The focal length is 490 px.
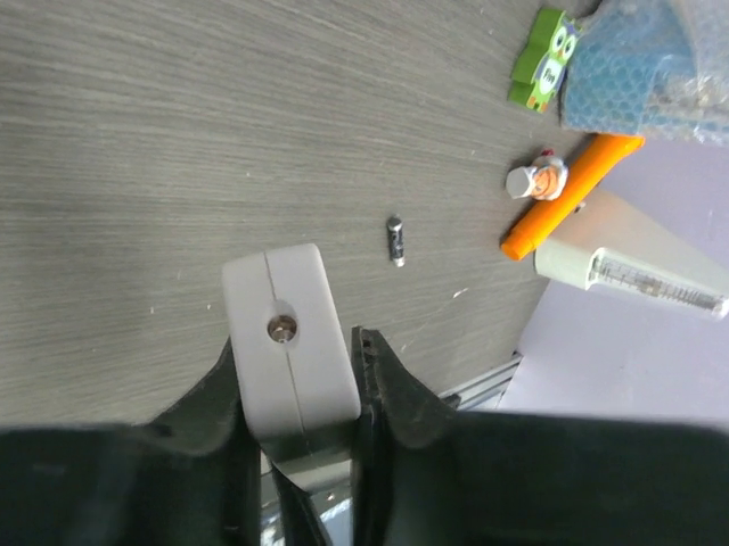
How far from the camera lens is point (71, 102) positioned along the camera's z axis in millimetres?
175

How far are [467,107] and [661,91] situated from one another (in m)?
0.174

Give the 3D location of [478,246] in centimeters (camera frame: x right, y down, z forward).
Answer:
(11.4, -2.7, 50.6)

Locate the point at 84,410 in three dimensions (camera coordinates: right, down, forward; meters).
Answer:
(-0.145, 0.071, 0.242)

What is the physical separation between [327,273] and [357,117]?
0.106 metres

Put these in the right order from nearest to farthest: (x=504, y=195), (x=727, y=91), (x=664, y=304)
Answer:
(x=727, y=91) → (x=504, y=195) → (x=664, y=304)

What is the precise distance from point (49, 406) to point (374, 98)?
24.1 centimetres

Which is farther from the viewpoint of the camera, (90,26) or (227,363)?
(90,26)

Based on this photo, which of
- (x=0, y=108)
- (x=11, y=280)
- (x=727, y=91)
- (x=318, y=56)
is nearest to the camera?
(x=0, y=108)

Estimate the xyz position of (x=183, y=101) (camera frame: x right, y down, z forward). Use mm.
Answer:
(-78, -74, 208)

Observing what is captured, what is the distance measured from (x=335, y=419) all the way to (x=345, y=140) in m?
0.232

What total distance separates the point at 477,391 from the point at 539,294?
0.170m

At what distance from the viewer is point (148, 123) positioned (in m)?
0.201

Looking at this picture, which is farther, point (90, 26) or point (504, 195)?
point (504, 195)

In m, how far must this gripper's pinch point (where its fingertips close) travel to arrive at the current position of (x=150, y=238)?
0.121

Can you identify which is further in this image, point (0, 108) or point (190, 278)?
point (190, 278)

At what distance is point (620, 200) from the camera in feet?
2.022

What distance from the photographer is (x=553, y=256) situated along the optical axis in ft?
2.051

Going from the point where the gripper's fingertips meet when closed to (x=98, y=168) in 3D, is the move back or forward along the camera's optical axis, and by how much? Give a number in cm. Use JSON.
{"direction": "forward", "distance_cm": 4.5}

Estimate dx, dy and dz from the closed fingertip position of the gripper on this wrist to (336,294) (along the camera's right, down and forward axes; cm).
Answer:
(-0.6, -0.3, 21.1)

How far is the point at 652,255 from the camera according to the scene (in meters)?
0.574

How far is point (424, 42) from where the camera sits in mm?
305

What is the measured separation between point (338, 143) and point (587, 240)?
0.414 m

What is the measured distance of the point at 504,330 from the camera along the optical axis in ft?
2.288

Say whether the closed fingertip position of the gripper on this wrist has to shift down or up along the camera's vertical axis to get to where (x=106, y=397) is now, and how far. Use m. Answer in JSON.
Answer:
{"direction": "down", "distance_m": 0.047}

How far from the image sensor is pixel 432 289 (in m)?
0.472

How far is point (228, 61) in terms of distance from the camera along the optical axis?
215 millimetres
